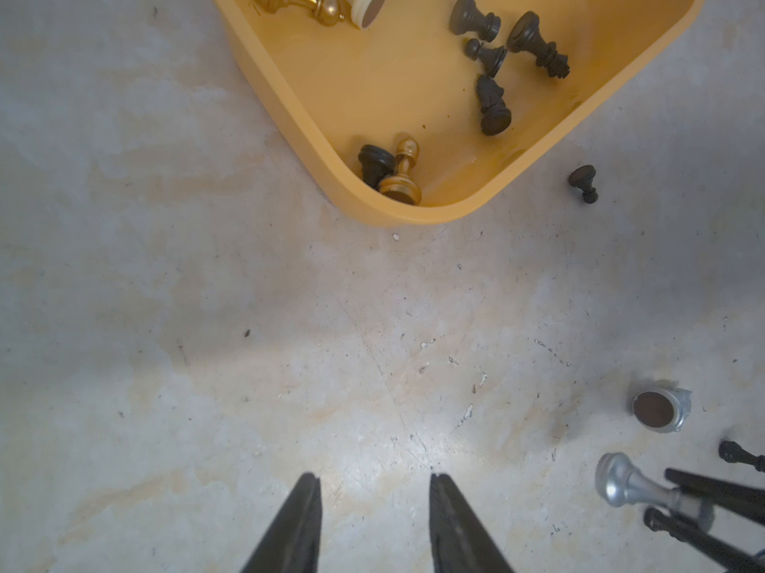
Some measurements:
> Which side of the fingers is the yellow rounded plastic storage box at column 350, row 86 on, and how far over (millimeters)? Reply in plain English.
To line the gripper up with the yellow rounded plastic storage box, it needs to move 7 mm left.
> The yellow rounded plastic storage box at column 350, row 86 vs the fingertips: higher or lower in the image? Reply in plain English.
The yellow rounded plastic storage box at column 350, row 86 is higher in the image.
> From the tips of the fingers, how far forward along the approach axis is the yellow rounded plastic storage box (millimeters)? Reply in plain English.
In the pointing direction, the distance still to close between the jaws and the yellow rounded plastic storage box is 149 mm.
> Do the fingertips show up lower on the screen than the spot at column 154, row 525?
No.
